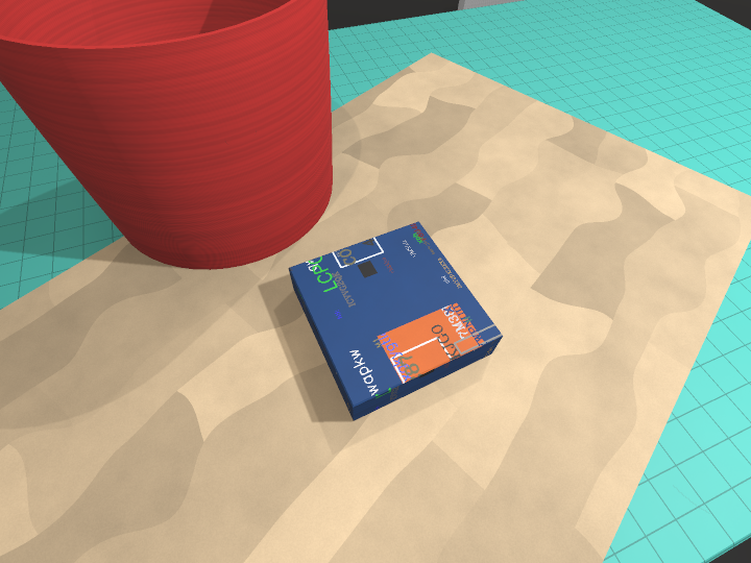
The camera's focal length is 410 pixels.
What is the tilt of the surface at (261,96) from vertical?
1 degree
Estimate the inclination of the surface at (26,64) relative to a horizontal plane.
89 degrees
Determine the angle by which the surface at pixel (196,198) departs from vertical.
2 degrees
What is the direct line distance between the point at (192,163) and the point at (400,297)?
6 inches
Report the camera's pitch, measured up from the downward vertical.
35 degrees
